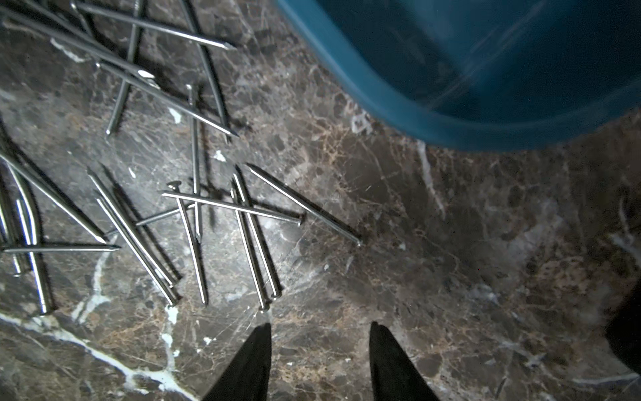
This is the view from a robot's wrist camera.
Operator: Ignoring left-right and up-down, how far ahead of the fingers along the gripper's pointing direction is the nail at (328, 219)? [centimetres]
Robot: approximately 4.4 cm
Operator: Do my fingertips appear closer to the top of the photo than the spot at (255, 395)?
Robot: yes
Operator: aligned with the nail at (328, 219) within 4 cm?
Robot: yes
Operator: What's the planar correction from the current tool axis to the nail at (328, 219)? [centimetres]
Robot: right 0.5 cm / up 2.7 cm
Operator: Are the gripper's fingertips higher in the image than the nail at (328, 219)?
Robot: no
